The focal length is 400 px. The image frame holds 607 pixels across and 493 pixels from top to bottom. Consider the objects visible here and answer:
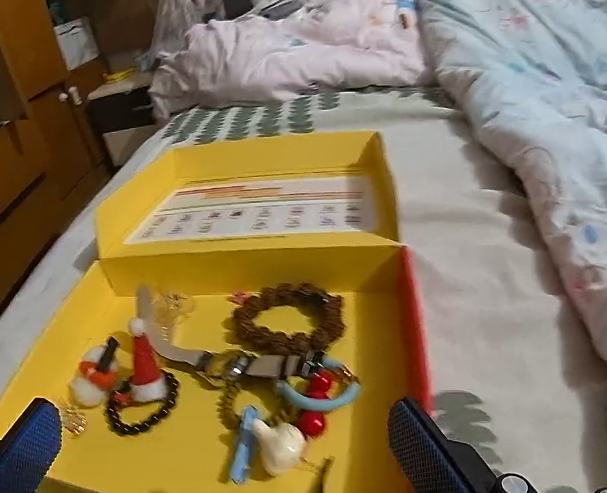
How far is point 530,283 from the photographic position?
368 millimetres

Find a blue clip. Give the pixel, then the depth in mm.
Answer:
[242, 450], 241 mm

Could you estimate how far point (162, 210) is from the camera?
1.638ft

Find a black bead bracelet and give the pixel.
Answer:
[142,408]

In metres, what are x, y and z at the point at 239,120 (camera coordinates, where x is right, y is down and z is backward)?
(-0.126, -0.266, -0.807)

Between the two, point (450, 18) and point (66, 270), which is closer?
point (66, 270)

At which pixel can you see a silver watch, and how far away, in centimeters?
(238, 366), 29.7 centimeters

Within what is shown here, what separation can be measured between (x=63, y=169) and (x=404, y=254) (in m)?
1.509

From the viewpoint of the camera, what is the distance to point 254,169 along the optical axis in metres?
0.596

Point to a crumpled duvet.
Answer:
[587, 147]

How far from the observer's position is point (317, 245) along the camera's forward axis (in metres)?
0.372

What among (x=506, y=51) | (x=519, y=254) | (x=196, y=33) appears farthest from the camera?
(x=196, y=33)

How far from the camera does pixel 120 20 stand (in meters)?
1.483

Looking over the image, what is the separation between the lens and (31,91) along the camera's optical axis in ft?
3.796

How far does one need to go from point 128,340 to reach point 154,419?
0.385ft

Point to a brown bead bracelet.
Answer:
(287,318)

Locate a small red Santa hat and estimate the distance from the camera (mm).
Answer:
(145, 369), 285 mm

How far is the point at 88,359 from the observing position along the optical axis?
0.973 ft

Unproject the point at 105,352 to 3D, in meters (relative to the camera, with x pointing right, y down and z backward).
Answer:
(-0.170, 0.091, -0.307)

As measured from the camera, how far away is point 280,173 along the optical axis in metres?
0.577

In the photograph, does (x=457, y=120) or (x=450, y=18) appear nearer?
(x=457, y=120)

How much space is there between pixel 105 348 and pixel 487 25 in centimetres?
106.9

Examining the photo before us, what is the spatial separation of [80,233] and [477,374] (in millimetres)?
557
